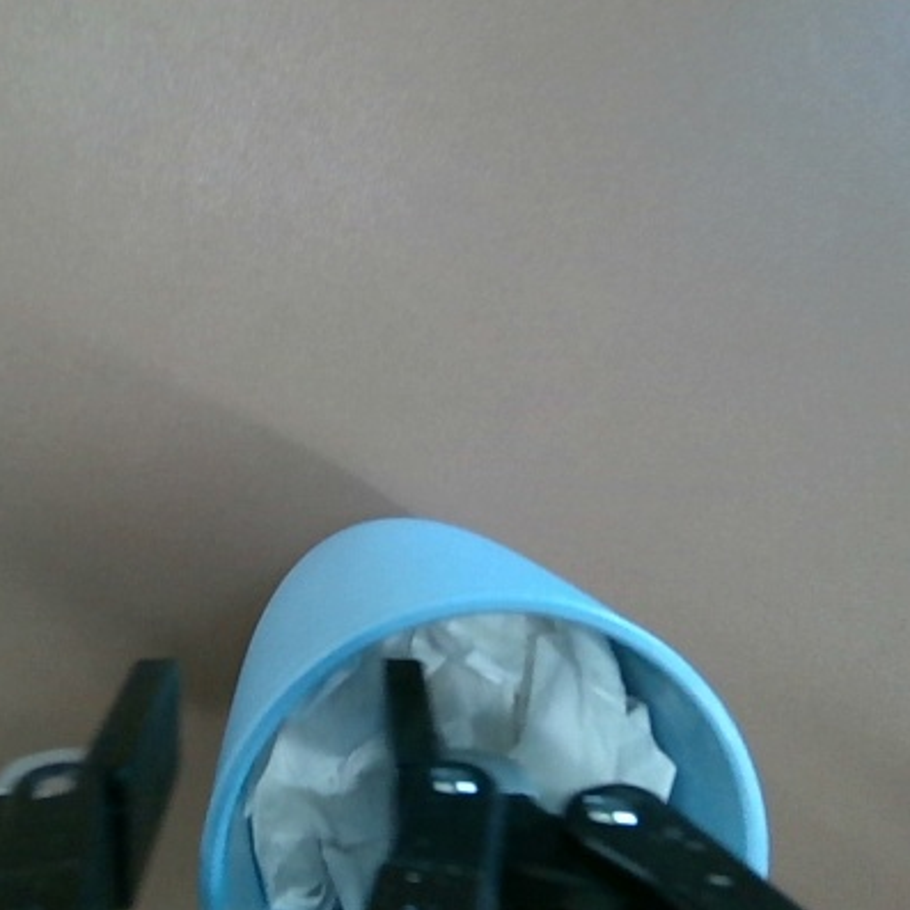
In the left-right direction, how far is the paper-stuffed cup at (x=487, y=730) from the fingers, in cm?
right 3.6 cm
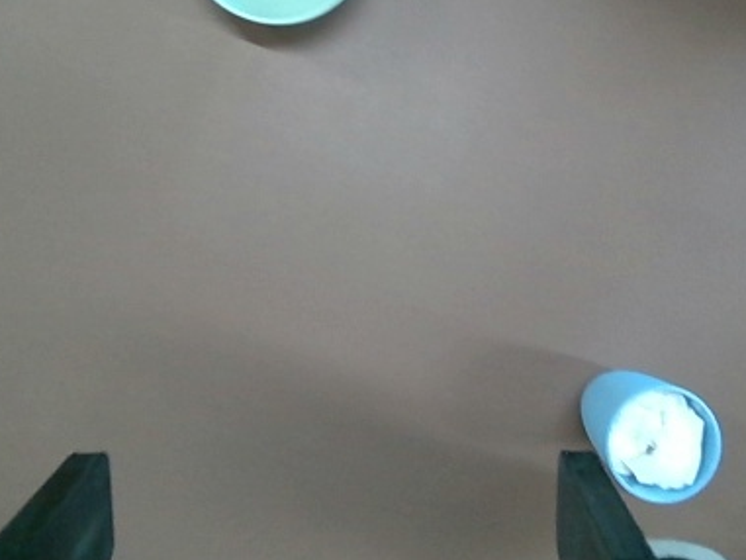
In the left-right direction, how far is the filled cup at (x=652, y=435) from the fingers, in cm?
right 20.3 cm
